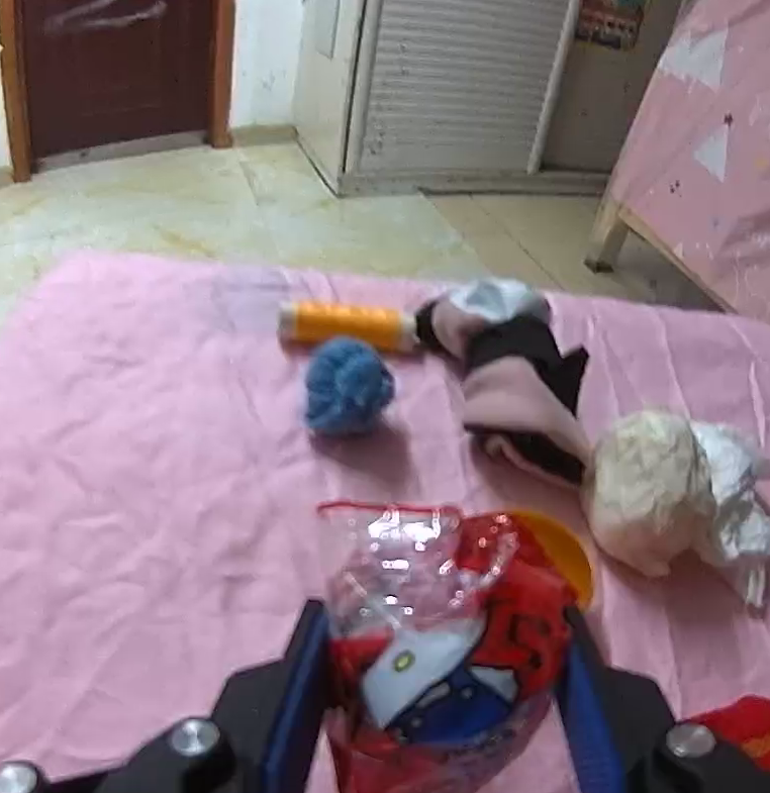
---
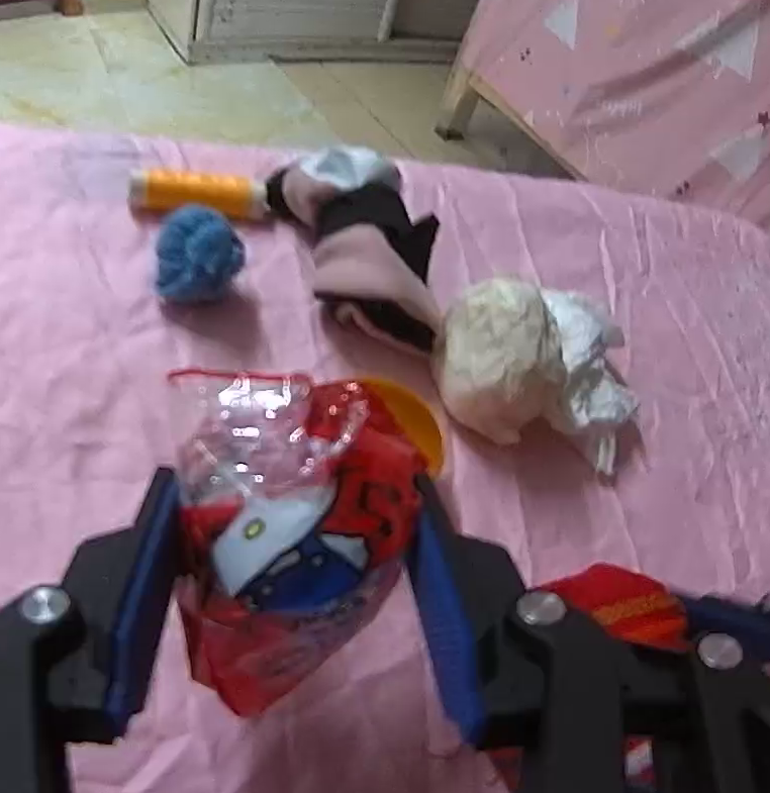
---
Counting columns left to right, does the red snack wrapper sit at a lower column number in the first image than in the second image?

No

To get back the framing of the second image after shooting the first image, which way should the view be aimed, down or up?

Down

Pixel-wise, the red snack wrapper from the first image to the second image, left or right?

Left

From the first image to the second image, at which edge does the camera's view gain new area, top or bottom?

Bottom

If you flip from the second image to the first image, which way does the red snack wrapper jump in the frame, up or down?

Down

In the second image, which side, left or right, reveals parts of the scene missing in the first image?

Right

